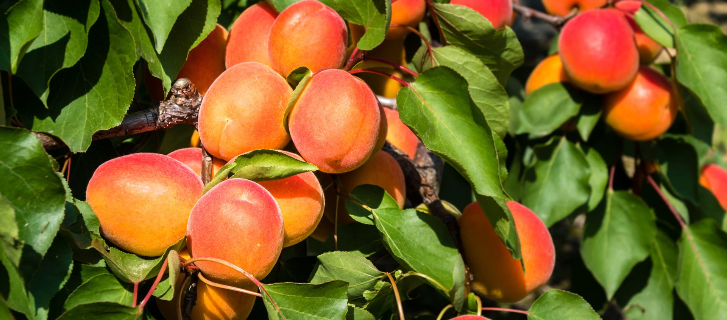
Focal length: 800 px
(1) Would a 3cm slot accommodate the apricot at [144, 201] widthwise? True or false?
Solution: False
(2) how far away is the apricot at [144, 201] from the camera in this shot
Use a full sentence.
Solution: The z-distance from the camera to the apricot at [144, 201] is 32.5cm.
